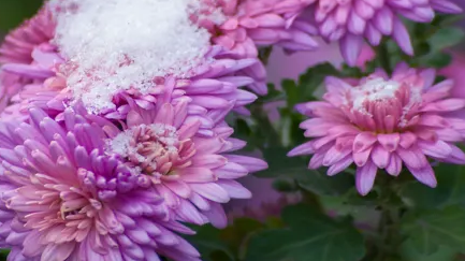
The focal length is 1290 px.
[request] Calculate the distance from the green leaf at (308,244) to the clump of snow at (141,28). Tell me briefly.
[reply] Straight line: 80 millimeters.
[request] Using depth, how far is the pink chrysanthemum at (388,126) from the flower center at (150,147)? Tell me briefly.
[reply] Around 65 millimeters.
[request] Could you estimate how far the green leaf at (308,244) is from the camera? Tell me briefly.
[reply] Depth: 381 millimeters.
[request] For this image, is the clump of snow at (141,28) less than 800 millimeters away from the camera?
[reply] yes
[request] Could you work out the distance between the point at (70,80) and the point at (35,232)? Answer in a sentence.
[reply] They're about 45 millimeters apart.
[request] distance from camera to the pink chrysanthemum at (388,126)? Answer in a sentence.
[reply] I'd say 349 millimeters.
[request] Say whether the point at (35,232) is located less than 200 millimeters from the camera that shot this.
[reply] no
